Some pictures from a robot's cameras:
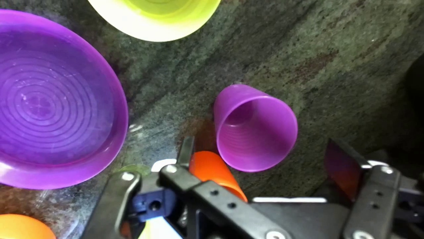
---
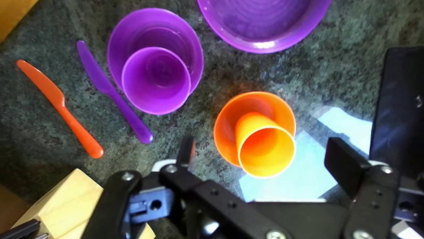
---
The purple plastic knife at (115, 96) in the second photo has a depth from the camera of 36.0 centimeters.
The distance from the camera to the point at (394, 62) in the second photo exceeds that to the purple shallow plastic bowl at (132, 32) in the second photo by 5.7 centimeters.
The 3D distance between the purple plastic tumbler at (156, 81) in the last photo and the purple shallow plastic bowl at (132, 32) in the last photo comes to 7.2 centimeters.
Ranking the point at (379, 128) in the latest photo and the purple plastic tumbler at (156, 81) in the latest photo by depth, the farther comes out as the point at (379, 128) in the latest photo.
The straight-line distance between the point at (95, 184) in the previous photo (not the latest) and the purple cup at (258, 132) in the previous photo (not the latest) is 21.4 centimeters.
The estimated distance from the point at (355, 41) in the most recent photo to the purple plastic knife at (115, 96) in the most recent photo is 36.8 centimeters.
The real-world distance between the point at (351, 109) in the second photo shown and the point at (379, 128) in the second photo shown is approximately 6.7 centimeters.
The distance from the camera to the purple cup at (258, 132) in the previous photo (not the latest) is 27.7 centimeters.
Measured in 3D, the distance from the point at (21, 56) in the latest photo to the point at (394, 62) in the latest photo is 55.0 centimeters.
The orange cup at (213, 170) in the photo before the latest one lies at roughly 26.3 centimeters from the camera.
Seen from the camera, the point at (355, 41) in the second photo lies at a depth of 36.6 centimeters.
